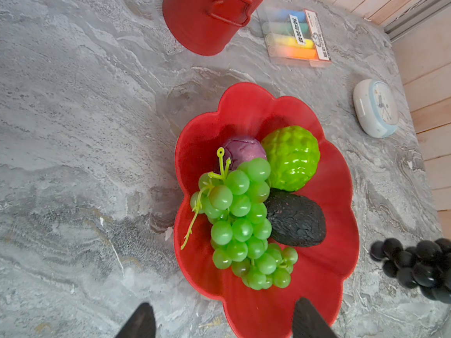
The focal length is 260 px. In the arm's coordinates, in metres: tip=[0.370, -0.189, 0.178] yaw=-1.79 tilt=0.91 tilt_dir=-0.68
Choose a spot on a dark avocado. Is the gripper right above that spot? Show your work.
Dark avocado: at (294, 212)
Spot straight below the gripper: (125, 283)
Error right in the picture ~ 0.155 m
Error up in the picture ~ 0.061 m
Picture right, in the arm's axes = (cos(yaw), sin(yaw)) = (cos(-1.79), sin(-1.79)) = (-0.217, -0.976)
Picture up, in the arm's axes = (-sin(yaw), cos(yaw)) = (0.976, -0.217)
Move = error right * picture right + error up * picture up = 0.155 * (-0.217, -0.976) + 0.061 * (0.976, -0.217) = (0.026, -0.165) m
New position = tip + move = (0.370, -0.189) + (0.026, -0.165) = (0.396, -0.354) m
Distance to move = sqrt(0.026**2 + (-0.165)**2) = 0.167 m
Lined up (within 0.02 m)? 0.167 >= 0.02, so no
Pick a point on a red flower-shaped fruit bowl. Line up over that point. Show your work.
Red flower-shaped fruit bowl: at (252, 113)
Spot straight below the gripper: (125, 283)
Error right in the picture ~ 0.118 m
Error up in the picture ~ 0.170 m
Picture right, in the arm's axes = (cos(yaw), sin(yaw)) = (cos(-1.79), sin(-1.79)) = (-0.217, -0.976)
Picture up, in the arm's axes = (-sin(yaw), cos(yaw)) = (0.976, -0.217)
Move = error right * picture right + error up * picture up = 0.118 * (-0.217, -0.976) + 0.170 * (0.976, -0.217) = (0.140, -0.152) m
New position = tip + move = (0.370, -0.189) + (0.140, -0.152) = (0.510, -0.341) m
Distance to move = sqrt(0.140**2 + (-0.152)**2) = 0.207 m
Lined up to begin with (within 0.02 m)? 0.207 >= 0.02, so no
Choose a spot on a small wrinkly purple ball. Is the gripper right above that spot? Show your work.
Small wrinkly purple ball: at (242, 147)
Spot straight below the gripper: (125, 283)
Error right in the picture ~ 0.088 m
Error up in the picture ~ 0.117 m
Picture right, in the arm's axes = (cos(yaw), sin(yaw)) = (cos(-1.79), sin(-1.79)) = (-0.217, -0.976)
Picture up, in the arm's axes = (-sin(yaw), cos(yaw)) = (0.976, -0.217)
Move = error right * picture right + error up * picture up = 0.088 * (-0.217, -0.976) + 0.117 * (0.976, -0.217) = (0.095, -0.111) m
New position = tip + move = (0.370, -0.189) + (0.095, -0.111) = (0.465, -0.300) m
Distance to move = sqrt(0.095**2 + (-0.111)**2) = 0.146 m
Lined up (within 0.02 m)? 0.146 >= 0.02, so no
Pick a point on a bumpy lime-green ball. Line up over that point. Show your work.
Bumpy lime-green ball: at (291, 145)
Spot straight below the gripper: (125, 283)
Error right in the picture ~ 0.141 m
Error up in the picture ~ 0.124 m
Picture right, in the arm's axes = (cos(yaw), sin(yaw)) = (cos(-1.79), sin(-1.79)) = (-0.217, -0.976)
Picture up, in the arm's axes = (-sin(yaw), cos(yaw)) = (0.976, -0.217)
Move = error right * picture right + error up * picture up = 0.141 * (-0.217, -0.976) + 0.124 * (0.976, -0.217) = (0.090, -0.165) m
New position = tip + move = (0.370, -0.189) + (0.090, -0.165) = (0.460, -0.354) m
Distance to move = sqrt(0.090**2 + (-0.165)**2) = 0.188 m
Lined up to begin with (within 0.02 m)? 0.188 >= 0.02, so no
